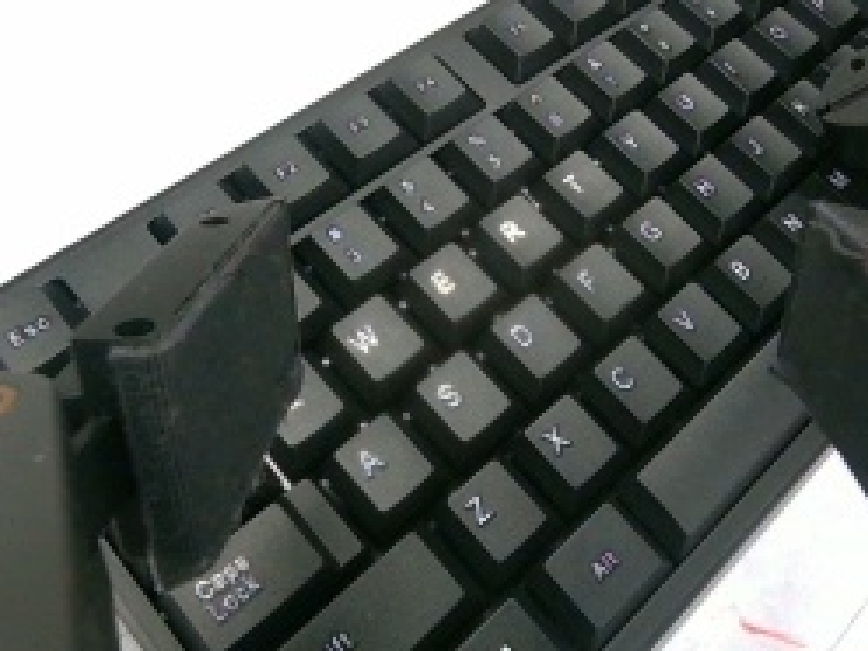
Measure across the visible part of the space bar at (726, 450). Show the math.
True size: about 1.6 cm
Edges: (694, 420), (755, 478)
Size in pixels = sqrt((755 - 694)^2 + (478 - 420)^2) = 84 px
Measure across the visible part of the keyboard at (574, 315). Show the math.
True size: about 13.0 cm
Edges: (415, 46), (721, 564)
Size in pixels = sqrt((721 - 415)^2 + (564 - 46)^2) = 602 px
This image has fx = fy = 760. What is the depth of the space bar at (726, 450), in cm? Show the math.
Depth = focal length * true size / size in pixels = 760 * 1.6 / 84 = 14.5 cm
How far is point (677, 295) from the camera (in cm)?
16.0
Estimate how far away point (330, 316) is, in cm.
14.6
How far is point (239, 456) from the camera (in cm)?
9.3
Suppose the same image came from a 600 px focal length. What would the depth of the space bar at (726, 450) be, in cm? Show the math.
Depth = focal length * true size / size in pixels = 600 * 1.6 / 84 = 11.4 cm
